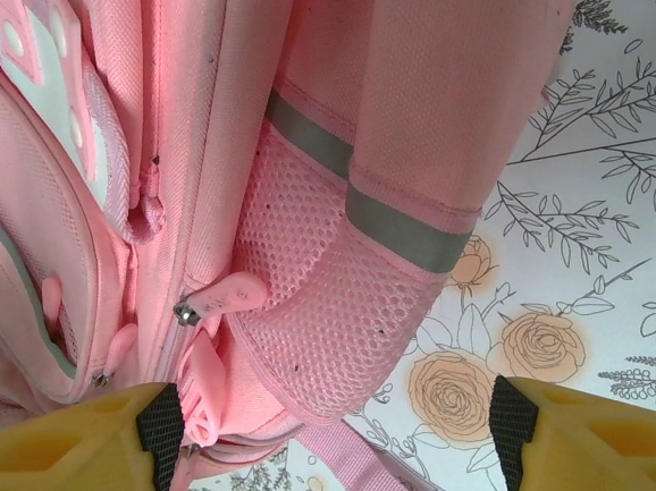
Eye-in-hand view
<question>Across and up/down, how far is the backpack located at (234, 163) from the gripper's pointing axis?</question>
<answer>Move the gripper 0.028 metres left and 0.036 metres up.</answer>
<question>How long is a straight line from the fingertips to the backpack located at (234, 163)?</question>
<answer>Distance is 0.069 metres.</answer>
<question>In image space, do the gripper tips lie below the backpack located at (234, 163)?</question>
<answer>Yes.</answer>
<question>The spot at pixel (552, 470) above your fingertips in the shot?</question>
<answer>No.</answer>
